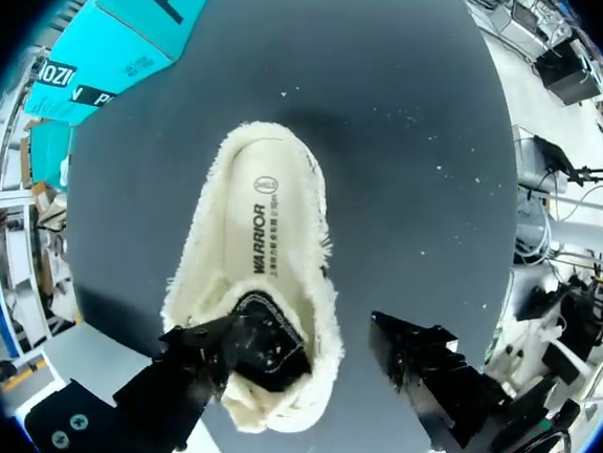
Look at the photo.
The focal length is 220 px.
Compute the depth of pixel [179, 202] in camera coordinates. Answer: ~0.19 meters.
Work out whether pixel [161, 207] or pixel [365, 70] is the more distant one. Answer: Pixel [161, 207].
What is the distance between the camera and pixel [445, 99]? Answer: ~0.15 meters.
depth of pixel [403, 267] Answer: ~0.17 meters.
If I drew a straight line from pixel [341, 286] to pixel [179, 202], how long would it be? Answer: ~0.17 meters.
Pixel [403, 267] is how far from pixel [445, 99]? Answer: ~0.16 meters.
